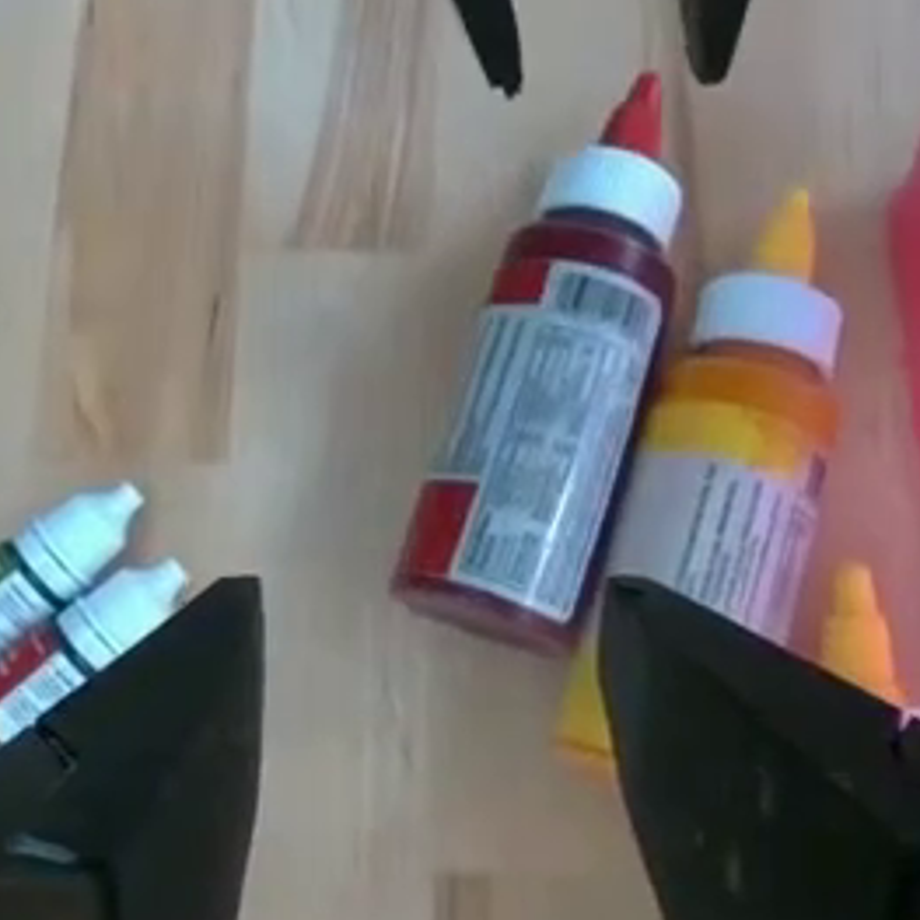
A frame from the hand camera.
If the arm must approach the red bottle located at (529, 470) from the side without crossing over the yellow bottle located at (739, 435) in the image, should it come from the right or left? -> left
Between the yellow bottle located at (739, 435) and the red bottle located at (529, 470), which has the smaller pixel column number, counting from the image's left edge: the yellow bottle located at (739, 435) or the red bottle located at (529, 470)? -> the red bottle
